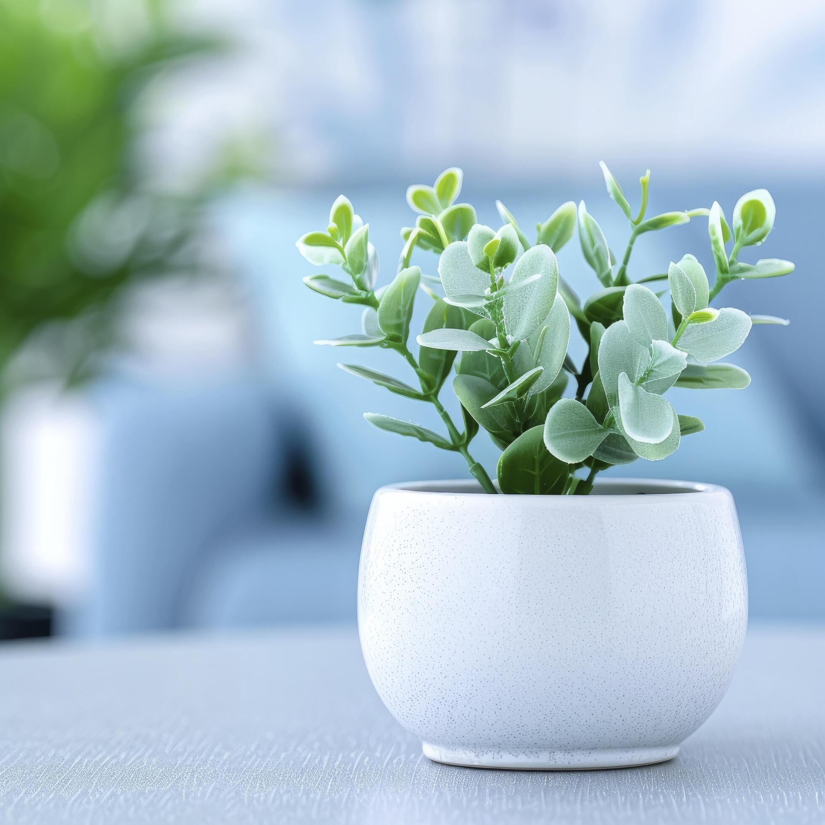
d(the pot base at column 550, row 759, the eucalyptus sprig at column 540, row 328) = 104 millimetres
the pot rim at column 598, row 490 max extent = 92 millimetres
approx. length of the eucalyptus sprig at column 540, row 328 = 115 millimetres
